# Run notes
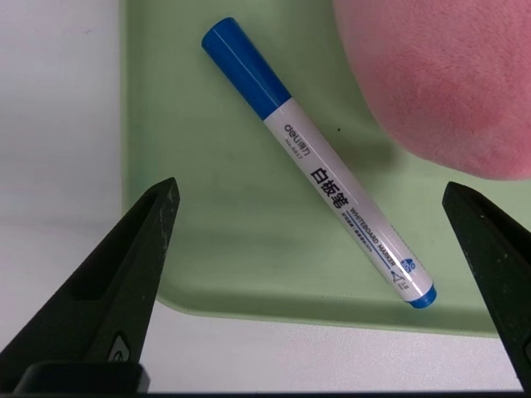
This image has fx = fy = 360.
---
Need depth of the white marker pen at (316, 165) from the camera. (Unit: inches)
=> 5.6 in
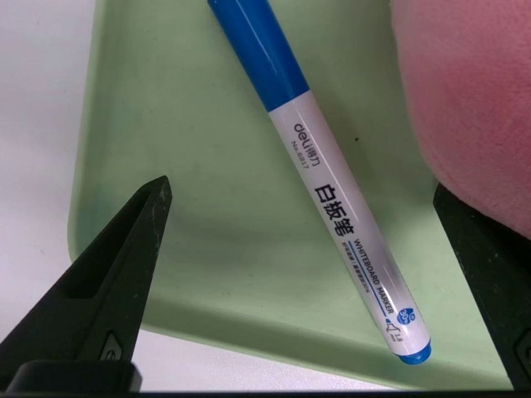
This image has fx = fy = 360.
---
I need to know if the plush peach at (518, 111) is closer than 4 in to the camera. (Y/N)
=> Y
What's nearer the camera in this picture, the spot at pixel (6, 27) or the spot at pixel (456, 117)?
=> the spot at pixel (456, 117)
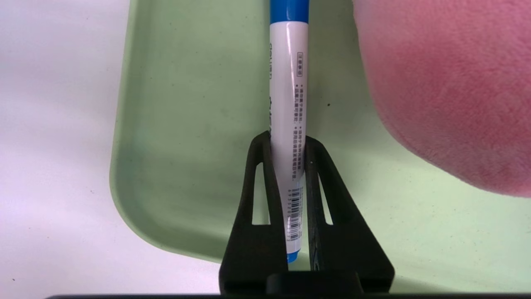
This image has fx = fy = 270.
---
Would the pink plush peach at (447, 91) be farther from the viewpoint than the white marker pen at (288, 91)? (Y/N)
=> N
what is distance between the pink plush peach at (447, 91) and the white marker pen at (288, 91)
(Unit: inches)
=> 3.2 in
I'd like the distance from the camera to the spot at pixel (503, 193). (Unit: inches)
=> 2.9 in
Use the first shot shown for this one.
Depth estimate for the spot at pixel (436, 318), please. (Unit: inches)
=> 6.5 in
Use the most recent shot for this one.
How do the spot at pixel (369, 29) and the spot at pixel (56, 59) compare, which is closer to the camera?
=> the spot at pixel (369, 29)
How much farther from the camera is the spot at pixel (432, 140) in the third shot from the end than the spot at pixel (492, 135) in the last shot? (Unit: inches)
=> 1.6 in
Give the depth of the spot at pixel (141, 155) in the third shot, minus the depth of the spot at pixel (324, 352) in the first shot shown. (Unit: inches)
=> -1.9 in
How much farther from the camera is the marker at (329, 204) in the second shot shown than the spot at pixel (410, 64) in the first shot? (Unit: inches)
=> 1.1 in
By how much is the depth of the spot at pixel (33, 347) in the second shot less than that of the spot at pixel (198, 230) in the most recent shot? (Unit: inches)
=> 3.0 in
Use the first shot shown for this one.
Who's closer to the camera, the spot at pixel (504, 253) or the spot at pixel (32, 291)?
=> the spot at pixel (504, 253)
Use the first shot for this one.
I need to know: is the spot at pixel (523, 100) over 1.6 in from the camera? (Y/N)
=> Y
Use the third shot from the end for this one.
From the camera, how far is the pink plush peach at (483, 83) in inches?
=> 3.2 in
